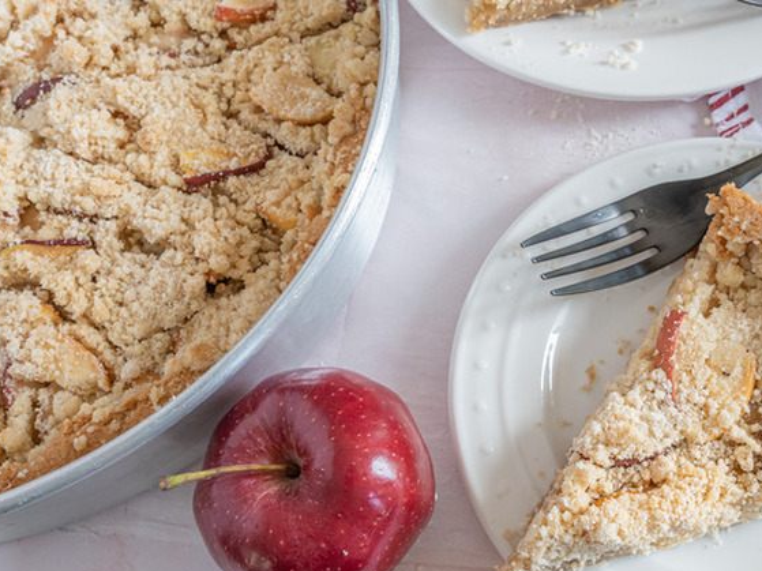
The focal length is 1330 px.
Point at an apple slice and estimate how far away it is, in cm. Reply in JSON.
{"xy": [47, 247], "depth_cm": 41.8}
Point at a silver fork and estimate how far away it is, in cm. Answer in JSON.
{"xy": [689, 198], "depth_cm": 44.0}
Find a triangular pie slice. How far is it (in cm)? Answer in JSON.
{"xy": [736, 402], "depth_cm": 41.3}
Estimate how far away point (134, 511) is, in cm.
44.4
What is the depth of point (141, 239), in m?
0.426
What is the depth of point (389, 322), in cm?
45.6
